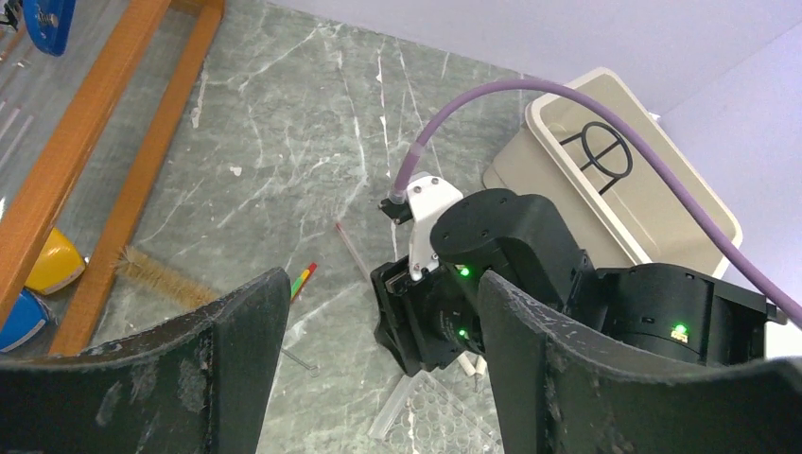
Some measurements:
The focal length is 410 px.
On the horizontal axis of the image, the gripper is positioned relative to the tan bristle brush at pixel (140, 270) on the right.
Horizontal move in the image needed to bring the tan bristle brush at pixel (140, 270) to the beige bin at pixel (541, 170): right.
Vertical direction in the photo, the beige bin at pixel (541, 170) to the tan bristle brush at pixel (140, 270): down.
